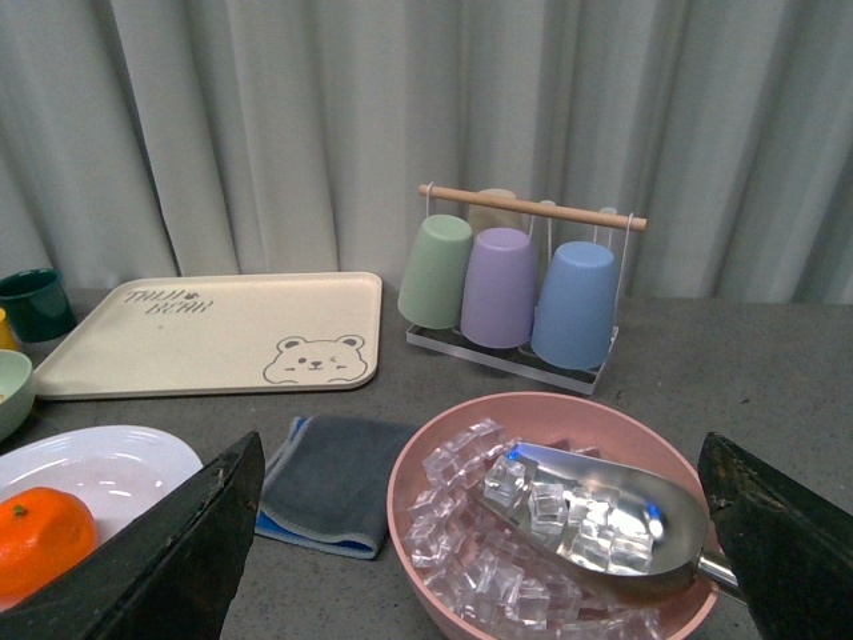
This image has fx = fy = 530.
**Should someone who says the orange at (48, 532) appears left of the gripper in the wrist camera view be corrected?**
no

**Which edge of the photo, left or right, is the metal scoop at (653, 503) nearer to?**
right

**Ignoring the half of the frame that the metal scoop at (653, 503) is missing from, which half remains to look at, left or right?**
right

